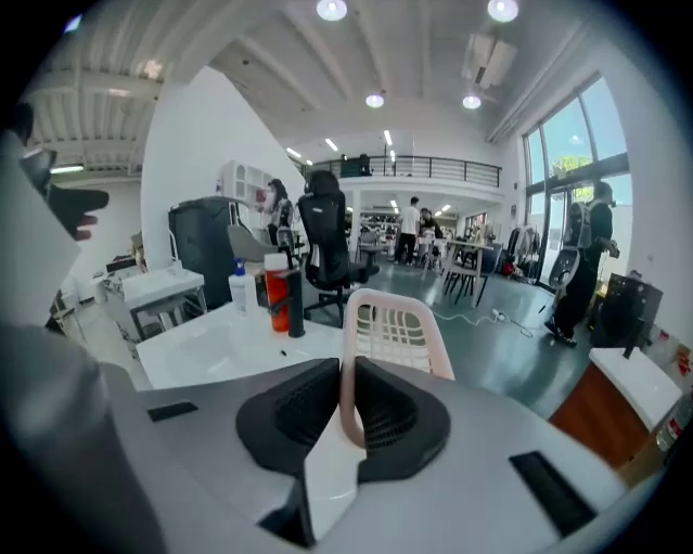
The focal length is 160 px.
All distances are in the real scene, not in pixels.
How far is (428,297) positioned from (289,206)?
2.390 m

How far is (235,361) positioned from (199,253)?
1301mm

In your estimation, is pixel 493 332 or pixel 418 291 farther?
pixel 418 291

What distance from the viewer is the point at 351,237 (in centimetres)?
587.5

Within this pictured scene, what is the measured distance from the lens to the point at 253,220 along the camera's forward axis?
2.665 metres

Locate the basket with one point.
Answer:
[395,331]

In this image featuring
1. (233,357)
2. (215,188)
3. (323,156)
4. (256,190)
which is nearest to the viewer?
(233,357)

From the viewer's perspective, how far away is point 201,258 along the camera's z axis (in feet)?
3.636

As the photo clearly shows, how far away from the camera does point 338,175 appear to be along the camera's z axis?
5.892m

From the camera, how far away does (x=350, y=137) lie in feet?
17.635

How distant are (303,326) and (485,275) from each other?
7.183 feet

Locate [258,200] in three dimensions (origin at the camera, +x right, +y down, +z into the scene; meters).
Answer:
(-1.621, -1.423, 2.664)

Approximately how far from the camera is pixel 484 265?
1610 mm

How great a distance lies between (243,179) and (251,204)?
0.447 metres

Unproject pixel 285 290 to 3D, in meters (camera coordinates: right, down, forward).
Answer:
(-0.156, 0.033, 0.406)

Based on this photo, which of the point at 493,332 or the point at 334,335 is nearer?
the point at 334,335

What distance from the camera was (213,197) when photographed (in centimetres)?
109.3

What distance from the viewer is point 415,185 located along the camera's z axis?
16.818 feet
